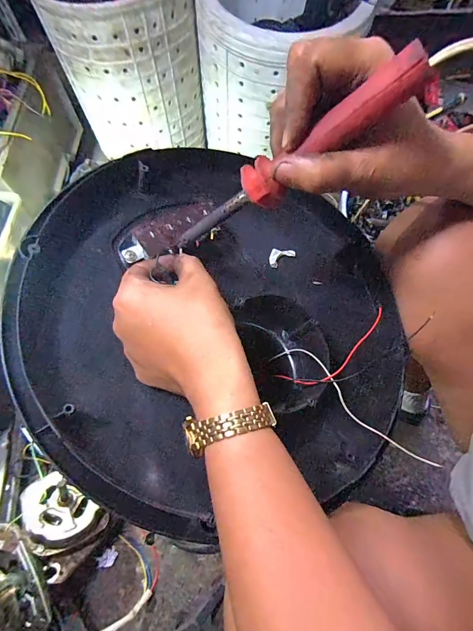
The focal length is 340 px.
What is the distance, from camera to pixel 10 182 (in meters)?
0.60

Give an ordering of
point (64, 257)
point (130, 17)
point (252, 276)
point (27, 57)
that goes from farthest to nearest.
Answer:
point (27, 57) > point (130, 17) > point (252, 276) > point (64, 257)

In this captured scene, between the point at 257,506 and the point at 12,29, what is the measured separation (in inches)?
37.11

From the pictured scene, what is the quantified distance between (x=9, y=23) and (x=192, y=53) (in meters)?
0.37

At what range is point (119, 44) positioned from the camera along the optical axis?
21.35 inches

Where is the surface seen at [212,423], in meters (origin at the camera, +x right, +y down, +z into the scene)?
(-0.013, 0.059, 0.179)

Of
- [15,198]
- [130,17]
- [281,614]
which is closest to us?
[281,614]

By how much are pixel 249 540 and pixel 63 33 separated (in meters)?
0.71

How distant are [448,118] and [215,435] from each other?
954 millimetres

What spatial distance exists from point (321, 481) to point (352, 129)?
24.3cm

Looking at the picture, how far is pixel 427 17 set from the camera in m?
0.73

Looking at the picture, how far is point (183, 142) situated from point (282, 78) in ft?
0.83

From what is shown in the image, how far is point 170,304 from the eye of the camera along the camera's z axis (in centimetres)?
21.9

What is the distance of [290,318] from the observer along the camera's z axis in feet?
1.10

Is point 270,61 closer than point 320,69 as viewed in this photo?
No

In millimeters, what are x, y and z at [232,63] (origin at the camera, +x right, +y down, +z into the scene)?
(-6, -391, 555)

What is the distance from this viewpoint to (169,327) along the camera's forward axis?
0.21 m

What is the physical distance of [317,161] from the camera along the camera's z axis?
19.2 cm

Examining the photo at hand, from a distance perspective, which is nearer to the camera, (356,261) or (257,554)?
(257,554)

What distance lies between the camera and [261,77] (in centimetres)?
55.5

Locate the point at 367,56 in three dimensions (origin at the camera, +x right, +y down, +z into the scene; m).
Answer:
(0.065, -0.127, 0.177)

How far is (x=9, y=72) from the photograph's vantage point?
2.008ft
